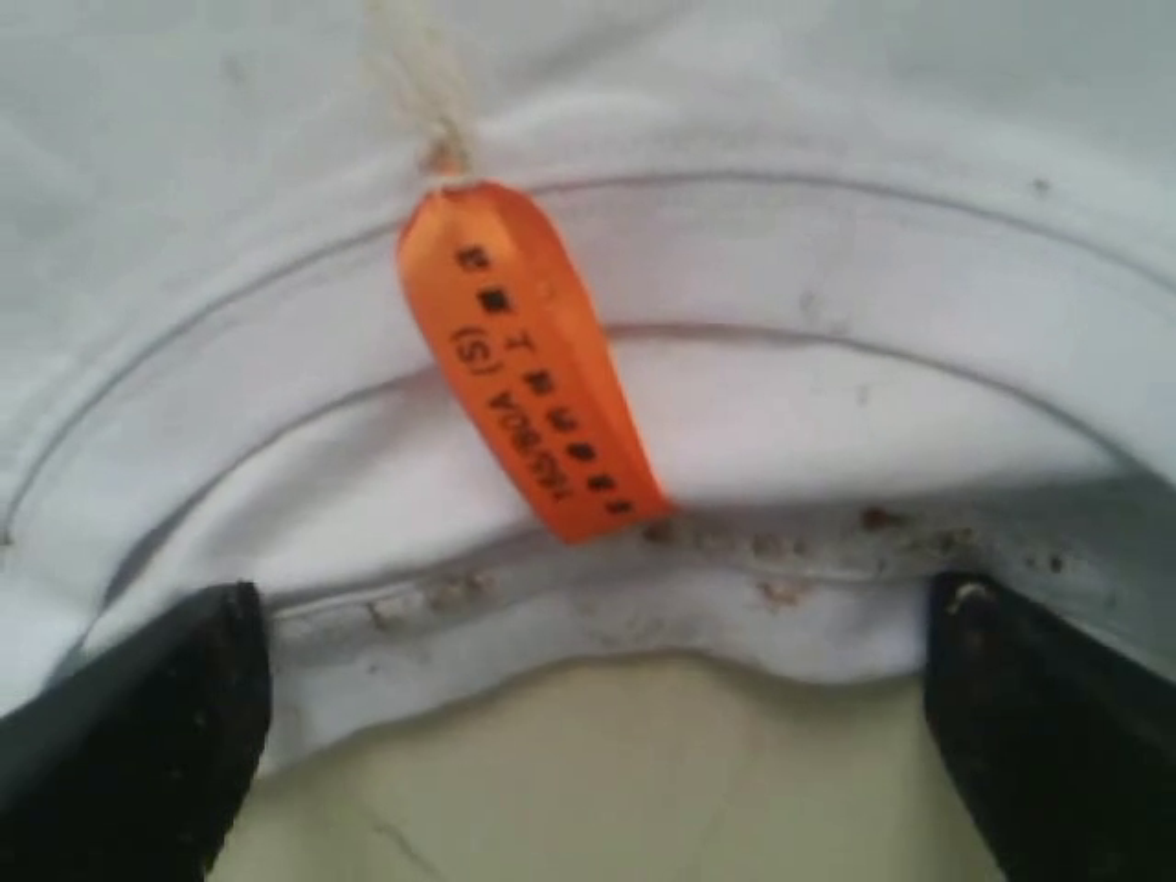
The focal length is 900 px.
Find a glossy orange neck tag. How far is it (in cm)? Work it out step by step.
Pixel: (524, 359)
Edges: (459, 397), (600, 327)
Apparent size = √((600 − 459)² + (397 − 327)²) = 157 px
True size ≈ 1.8 cm
Depth = focal length × true size / apparent size = 900 × 1.8 / 157 = 10.3 cm
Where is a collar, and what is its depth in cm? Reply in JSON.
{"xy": [735, 276], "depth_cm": 10.4}
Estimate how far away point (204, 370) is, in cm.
11.2
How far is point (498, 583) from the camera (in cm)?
12.0
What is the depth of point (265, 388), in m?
0.112
